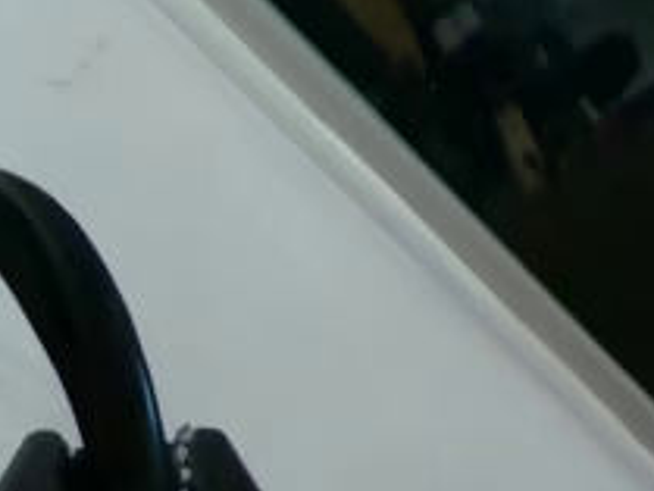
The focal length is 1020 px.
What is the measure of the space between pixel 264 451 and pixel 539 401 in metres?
0.166

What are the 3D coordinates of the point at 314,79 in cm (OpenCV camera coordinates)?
(-0.7, -8.6, 53.0)

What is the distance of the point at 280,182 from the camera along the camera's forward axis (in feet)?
1.732

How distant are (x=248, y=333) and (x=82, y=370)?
1.637 feet

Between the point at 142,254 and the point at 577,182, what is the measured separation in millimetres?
1627

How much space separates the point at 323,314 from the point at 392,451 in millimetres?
123

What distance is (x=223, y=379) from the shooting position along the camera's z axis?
0.605 metres

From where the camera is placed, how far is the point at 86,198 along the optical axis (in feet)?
1.689

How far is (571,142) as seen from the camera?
204.7 cm

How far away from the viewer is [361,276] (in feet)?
1.879

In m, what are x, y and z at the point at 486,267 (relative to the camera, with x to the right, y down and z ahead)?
(0.087, 0.011, 0.610)

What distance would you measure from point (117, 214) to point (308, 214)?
0.328 feet

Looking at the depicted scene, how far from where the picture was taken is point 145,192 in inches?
20.40

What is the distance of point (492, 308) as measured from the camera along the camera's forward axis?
1.980 feet

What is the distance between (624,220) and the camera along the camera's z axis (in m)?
2.044

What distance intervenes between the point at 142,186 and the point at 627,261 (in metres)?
1.669

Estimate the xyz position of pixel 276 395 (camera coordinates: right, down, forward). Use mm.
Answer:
(-32, 88, 618)

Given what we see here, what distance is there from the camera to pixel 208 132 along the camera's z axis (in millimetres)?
503
